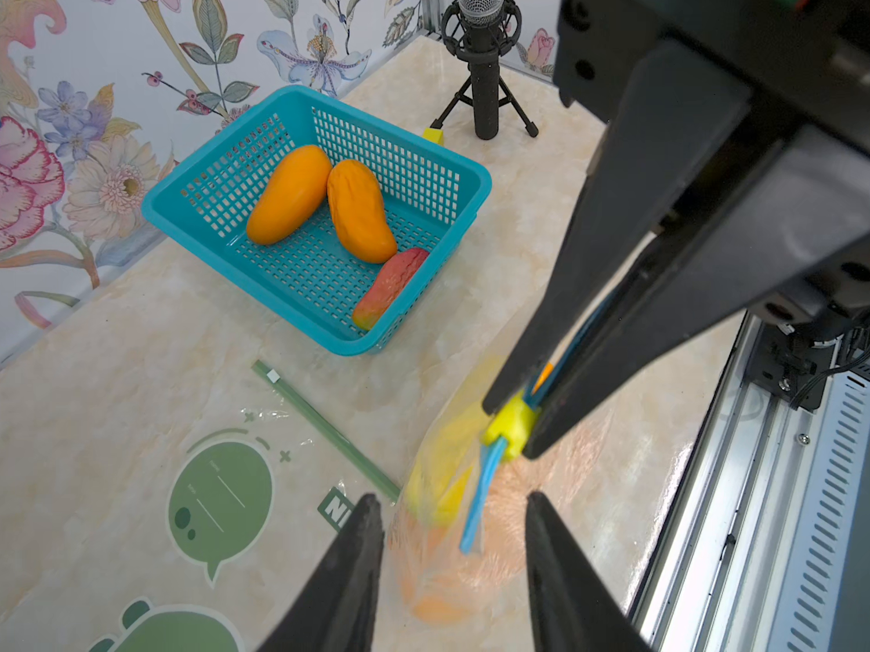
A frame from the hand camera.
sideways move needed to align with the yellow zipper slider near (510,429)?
right: 1.4 centimeters
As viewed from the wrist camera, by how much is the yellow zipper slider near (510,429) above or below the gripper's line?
up: 1.4 centimeters
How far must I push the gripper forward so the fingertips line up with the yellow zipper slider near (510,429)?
approx. 1.2 centimeters
